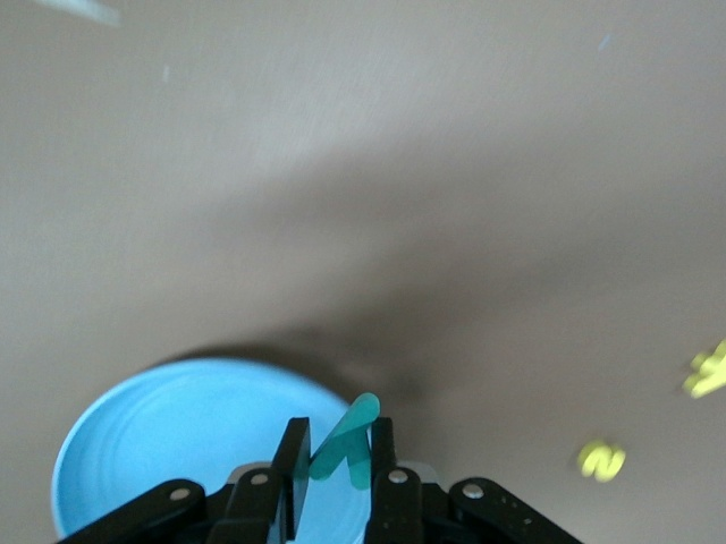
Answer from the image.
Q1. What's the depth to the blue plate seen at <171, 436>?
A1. 26.0 centimeters

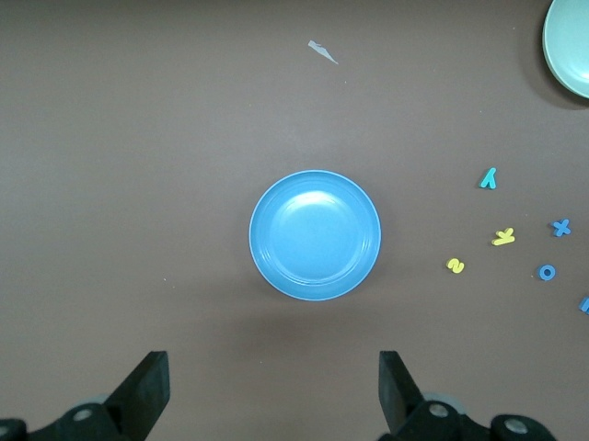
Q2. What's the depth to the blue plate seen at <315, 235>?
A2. 55.2 centimeters

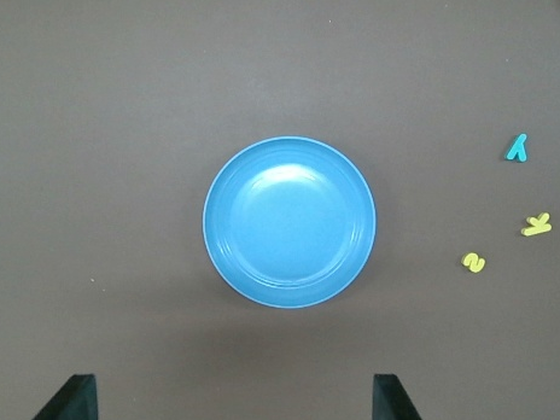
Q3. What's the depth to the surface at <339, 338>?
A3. 57.2 centimeters

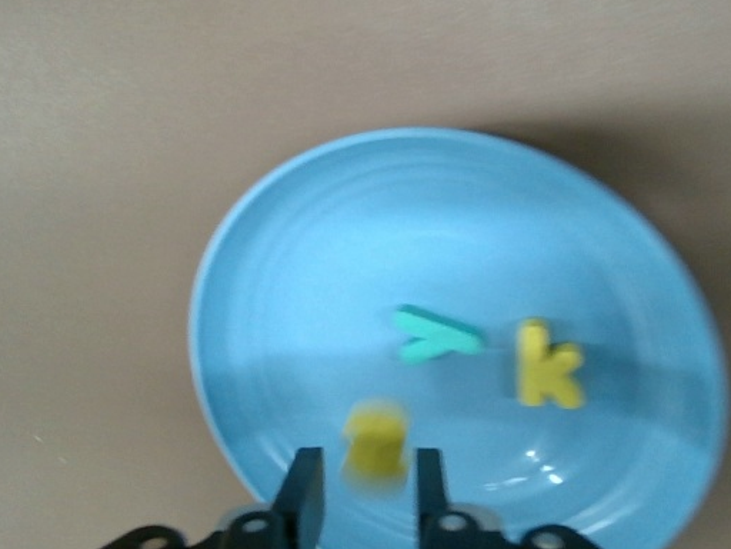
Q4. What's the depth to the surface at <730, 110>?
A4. 16.1 centimeters

